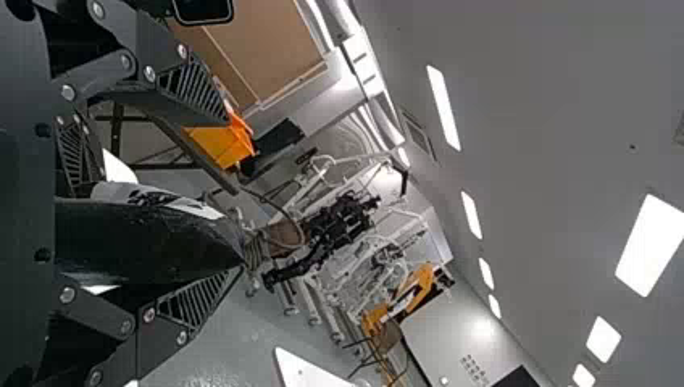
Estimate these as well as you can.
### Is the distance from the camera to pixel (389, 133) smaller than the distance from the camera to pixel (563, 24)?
no

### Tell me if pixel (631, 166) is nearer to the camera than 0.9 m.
no

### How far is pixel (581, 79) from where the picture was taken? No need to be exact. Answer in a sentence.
I'd say 2.2 m.

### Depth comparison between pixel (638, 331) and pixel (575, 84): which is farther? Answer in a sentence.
Pixel (638, 331) is further away.

